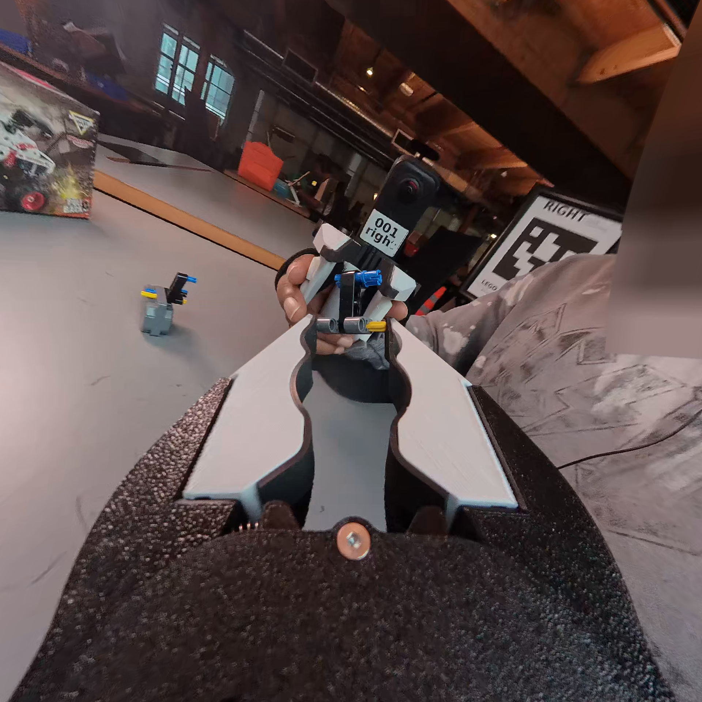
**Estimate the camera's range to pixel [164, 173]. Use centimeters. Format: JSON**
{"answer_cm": 82.1}

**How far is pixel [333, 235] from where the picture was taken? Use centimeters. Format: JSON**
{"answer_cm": 17.4}

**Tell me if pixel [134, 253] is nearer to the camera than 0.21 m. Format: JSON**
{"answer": false}

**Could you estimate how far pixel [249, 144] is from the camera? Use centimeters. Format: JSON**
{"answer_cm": 239.1}

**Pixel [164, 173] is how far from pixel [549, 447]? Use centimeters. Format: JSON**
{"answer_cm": 106.2}

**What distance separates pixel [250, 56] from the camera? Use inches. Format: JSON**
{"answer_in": 163.1}

